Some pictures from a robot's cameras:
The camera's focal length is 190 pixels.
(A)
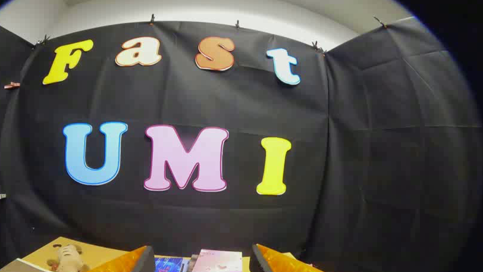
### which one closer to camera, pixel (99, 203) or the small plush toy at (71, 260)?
the small plush toy at (71, 260)

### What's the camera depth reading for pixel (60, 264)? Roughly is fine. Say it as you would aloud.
twenty-nine centimetres

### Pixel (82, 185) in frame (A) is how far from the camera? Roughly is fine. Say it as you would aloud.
sixty-seven centimetres

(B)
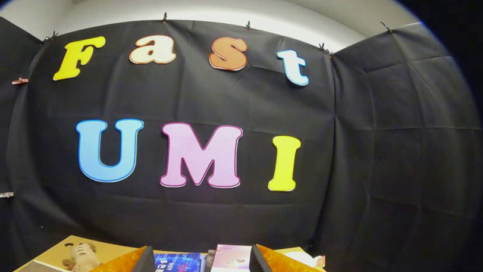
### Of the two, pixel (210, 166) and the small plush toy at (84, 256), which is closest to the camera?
the small plush toy at (84, 256)

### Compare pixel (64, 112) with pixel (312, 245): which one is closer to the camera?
pixel (64, 112)

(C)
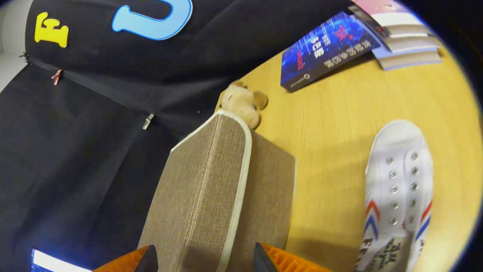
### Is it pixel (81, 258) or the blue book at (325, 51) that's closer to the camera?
the blue book at (325, 51)

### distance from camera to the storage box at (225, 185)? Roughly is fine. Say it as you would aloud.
twenty-two centimetres

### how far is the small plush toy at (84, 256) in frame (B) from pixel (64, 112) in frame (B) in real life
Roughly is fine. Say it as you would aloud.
eighty-four centimetres

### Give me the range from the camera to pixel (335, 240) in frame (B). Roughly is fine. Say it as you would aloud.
ninety-three centimetres

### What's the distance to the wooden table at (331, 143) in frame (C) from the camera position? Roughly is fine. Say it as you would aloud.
thirty-one centimetres

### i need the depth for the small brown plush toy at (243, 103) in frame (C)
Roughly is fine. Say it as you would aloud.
fifty-four centimetres

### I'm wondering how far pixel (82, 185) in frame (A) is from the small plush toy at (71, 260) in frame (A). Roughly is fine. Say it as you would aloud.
forty-four centimetres

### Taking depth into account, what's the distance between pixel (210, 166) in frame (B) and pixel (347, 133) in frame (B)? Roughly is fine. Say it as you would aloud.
eighty-seven centimetres

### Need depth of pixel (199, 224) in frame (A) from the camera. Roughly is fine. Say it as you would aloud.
eighty centimetres

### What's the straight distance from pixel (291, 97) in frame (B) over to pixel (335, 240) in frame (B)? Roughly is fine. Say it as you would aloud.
one hundred centimetres

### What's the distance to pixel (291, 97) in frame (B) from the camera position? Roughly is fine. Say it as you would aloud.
one hundred nine centimetres

